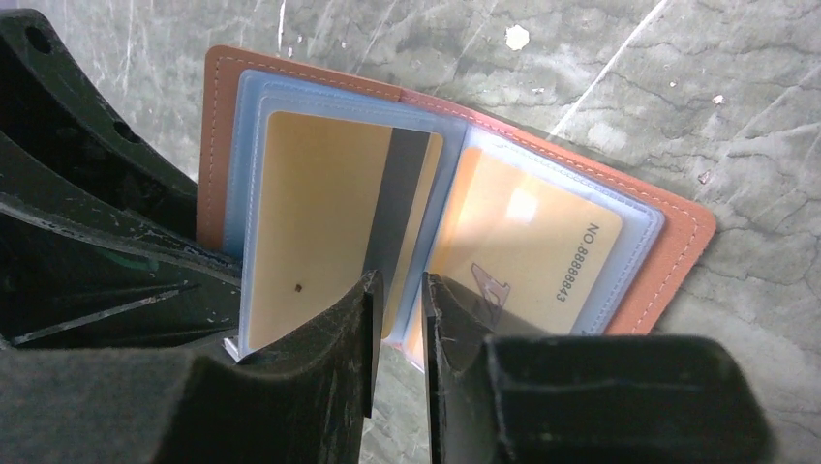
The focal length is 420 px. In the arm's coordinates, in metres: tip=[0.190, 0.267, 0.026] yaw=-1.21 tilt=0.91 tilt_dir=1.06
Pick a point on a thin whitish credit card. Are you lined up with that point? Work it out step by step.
Thin whitish credit card: pixel (526, 241)
Where the gripper would land if lowered vertically: (433, 270)
Offset right in the image: about 0.040 m
Offset up in the image: about 0.019 m
Image right, in the arm's axes = (cos(yaw), sin(yaw)) = (cos(-1.21), sin(-1.21)) = (0.353, -0.936)
Image up, in the arm's axes = (-sin(yaw), cos(yaw)) = (0.936, 0.353)
Move = offset right * image right + offset up * image up = 0.040 * (0.353, -0.936) + 0.019 * (0.936, 0.353) = (0.032, -0.031) m
New position = tip + move = (0.190, 0.267) + (0.032, -0.031) = (0.222, 0.236) m
Distance to move = sqrt(0.032^2 + (-0.031)^2) = 0.045 m
Lined up (within 0.02 m)? 0.045 >= 0.02, so no
